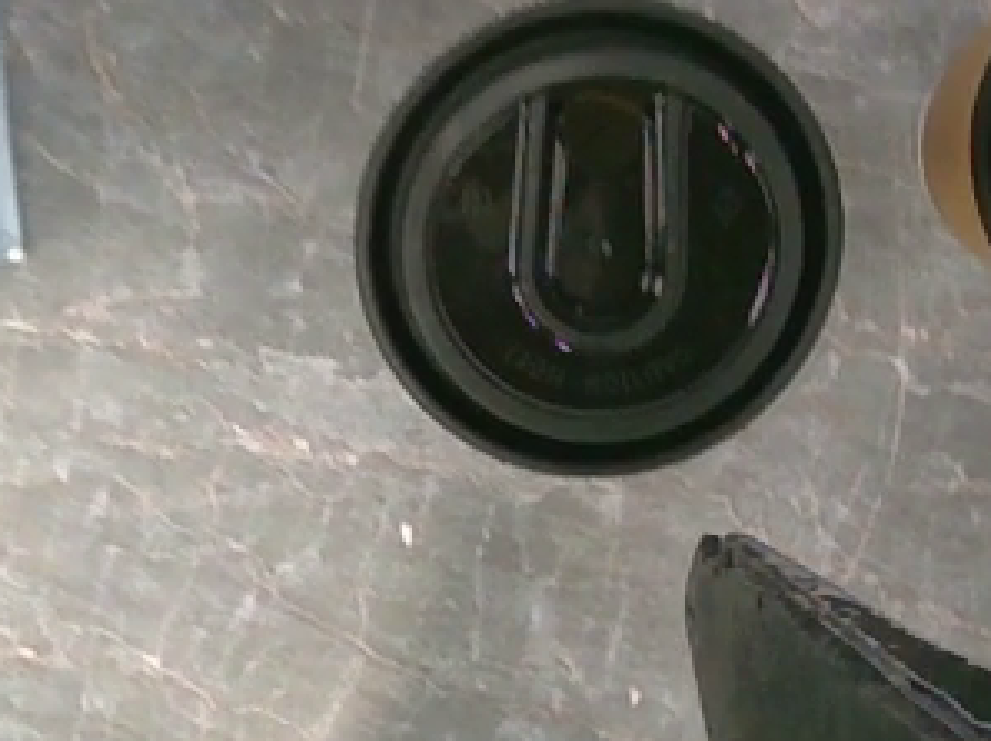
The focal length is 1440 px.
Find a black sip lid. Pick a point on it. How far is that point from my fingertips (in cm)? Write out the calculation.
Where the fingertips would meet: at (306, 565), depth ~ 15.0 cm
Black sip lid: at (596, 207), depth ~ 25.5 cm
Ahead = object depth - fingertip depth = 25.5 - 15.0 = 10.5 cm
Right of the fingertips ~ 5.0 cm
Down from the fingertips ~ -5.1 cm
Distance = sqrt(ahead**2 + right**2 + down**2) = sqrt(10.5**2 + 5.0**2 + (-5.1)**2) = 12.7 cm
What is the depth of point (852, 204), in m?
0.35
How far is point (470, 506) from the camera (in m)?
0.37
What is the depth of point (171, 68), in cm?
36.0
